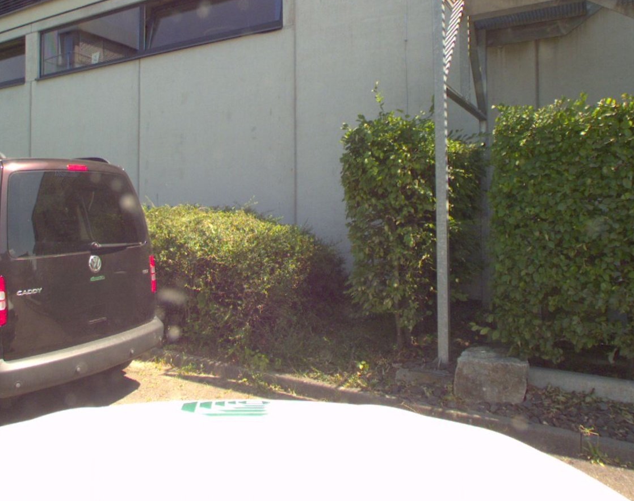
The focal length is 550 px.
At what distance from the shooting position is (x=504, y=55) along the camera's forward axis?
6340 millimetres

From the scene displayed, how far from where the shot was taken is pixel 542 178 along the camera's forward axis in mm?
4130

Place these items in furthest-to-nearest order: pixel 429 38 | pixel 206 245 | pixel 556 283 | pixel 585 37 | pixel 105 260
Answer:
pixel 585 37
pixel 206 245
pixel 429 38
pixel 556 283
pixel 105 260

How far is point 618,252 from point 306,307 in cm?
267

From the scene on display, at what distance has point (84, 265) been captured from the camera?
369 centimetres

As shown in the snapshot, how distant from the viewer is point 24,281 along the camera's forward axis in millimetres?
3301

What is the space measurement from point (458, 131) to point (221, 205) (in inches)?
134

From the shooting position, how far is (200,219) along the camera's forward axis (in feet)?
20.2

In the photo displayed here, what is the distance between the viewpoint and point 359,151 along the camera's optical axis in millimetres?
4724

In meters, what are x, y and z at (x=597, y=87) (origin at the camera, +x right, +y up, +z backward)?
(2.76, 1.67, -6.07)

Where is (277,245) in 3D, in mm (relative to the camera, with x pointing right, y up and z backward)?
(-423, 50, -5367)

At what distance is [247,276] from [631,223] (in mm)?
2910

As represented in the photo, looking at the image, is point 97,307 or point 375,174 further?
point 375,174

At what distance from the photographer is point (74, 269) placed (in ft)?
11.9

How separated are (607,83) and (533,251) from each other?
281cm

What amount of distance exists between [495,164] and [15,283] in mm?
3425

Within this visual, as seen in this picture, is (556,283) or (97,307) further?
(556,283)

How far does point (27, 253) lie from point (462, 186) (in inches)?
158

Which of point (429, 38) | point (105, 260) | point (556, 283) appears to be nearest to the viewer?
point (105, 260)

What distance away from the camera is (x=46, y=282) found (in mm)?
3379

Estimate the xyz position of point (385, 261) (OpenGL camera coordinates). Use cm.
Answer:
(51, -8, -474)

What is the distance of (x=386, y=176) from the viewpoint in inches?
181

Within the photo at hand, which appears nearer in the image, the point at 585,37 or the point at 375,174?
the point at 375,174
